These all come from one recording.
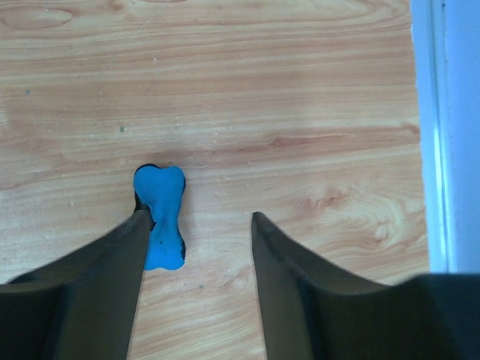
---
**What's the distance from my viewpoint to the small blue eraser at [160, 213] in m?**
That's 0.219 m.

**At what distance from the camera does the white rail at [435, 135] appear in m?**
The camera is 0.354 m from the white rail at [435, 135].

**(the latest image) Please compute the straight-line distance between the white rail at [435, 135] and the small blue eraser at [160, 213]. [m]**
Best guess: 0.301 m.

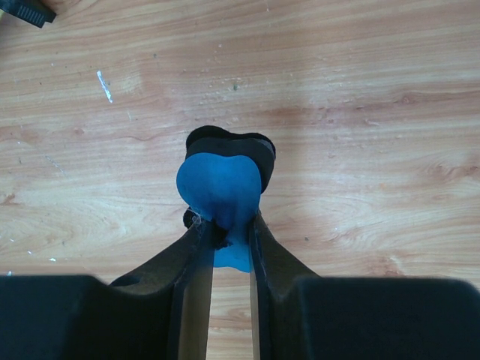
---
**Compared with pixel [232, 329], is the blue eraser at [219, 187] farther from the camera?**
No.

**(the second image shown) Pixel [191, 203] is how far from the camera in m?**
Estimated at 0.126 m.

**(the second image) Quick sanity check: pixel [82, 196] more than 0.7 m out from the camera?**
No.

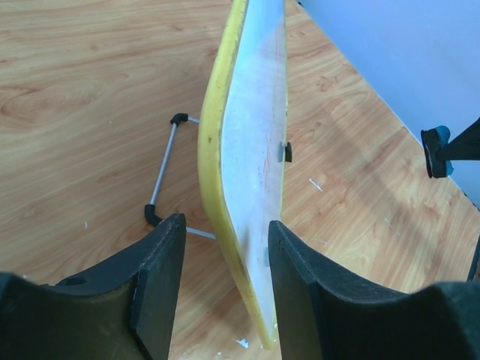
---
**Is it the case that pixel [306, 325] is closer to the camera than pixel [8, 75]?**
Yes.

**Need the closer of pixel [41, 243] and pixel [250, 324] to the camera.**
Pixel [41, 243] is closest.

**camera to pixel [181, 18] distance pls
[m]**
Approximately 0.515 m.

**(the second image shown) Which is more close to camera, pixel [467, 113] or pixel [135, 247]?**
The nearer one is pixel [467, 113].

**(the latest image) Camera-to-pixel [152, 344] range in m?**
About 0.082 m from the camera.

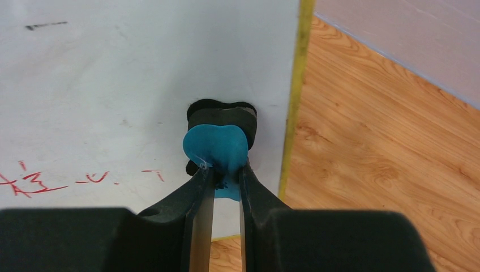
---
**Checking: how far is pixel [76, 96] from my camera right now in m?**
The depth is 0.117 m.

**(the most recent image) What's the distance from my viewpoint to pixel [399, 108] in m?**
Estimated at 0.323 m.

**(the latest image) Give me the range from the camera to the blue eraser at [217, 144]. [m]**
Somewhere near 0.120 m.

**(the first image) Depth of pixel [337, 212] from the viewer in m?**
The camera is 0.294 m from pixel [337, 212].

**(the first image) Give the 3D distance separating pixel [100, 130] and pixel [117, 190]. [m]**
Somewhere around 0.045 m.

